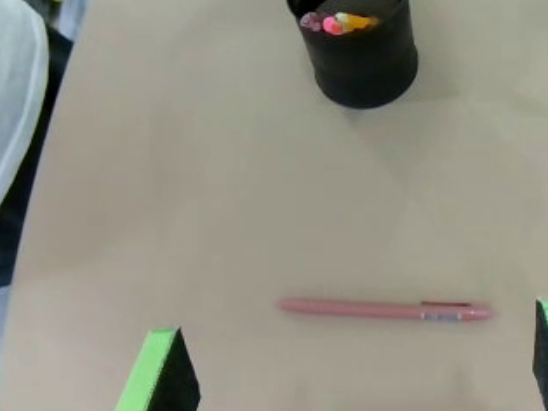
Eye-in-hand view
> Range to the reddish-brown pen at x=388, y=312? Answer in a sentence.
I'd say 411 millimetres.
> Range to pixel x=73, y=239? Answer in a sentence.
I'd say 499 millimetres.
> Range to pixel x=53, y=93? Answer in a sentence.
I'd say 730 millimetres.
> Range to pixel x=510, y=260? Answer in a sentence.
I'd say 402 millimetres.
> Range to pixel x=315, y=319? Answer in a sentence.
I'd say 426 millimetres.
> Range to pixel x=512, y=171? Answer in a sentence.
I'd say 421 millimetres.
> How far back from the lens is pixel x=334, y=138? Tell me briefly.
467 millimetres.
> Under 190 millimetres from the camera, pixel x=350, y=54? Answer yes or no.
No
